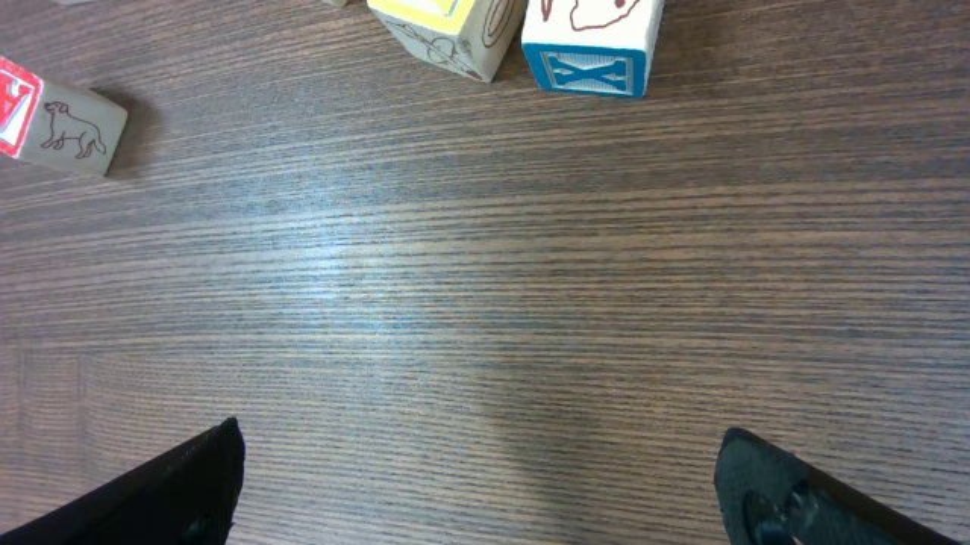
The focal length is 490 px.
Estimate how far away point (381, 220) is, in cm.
16.1
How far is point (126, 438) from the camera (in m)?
0.189
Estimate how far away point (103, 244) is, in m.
0.197
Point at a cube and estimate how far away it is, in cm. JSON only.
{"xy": [587, 43], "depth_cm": 11.3}
